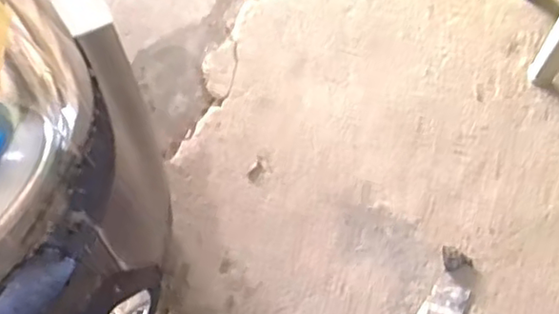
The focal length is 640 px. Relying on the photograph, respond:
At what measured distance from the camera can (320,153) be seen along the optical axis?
4.804 feet

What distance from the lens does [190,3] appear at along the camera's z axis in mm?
1753

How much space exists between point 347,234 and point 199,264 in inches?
12.53

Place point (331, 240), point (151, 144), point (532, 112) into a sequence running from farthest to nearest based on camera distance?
1. point (532, 112)
2. point (331, 240)
3. point (151, 144)

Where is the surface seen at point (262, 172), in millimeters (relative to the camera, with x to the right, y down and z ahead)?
(-37, 36, 1435)

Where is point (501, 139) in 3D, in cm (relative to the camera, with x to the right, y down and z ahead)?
(52.1, -4.1, 147.9)

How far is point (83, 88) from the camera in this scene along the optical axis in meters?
0.682

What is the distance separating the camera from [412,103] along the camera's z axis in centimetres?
153.4

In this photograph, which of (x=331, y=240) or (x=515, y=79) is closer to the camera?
(x=331, y=240)

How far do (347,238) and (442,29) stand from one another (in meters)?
0.636

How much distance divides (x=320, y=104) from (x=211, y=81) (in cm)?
27.7

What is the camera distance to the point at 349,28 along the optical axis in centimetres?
165.0

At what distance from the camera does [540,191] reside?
4.628ft

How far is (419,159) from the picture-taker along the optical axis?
1.460 metres

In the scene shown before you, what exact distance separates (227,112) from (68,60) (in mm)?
862

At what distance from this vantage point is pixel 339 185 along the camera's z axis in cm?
142.3

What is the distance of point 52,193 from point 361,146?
3.064 ft

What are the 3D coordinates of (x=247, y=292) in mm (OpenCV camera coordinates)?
(-65, 279, 1303)

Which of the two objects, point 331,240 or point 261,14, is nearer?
point 331,240

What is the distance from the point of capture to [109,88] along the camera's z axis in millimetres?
812

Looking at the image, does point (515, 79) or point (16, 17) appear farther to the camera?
point (515, 79)

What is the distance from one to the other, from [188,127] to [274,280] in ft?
1.471

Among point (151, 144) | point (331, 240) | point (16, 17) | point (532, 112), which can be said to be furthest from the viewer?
point (532, 112)
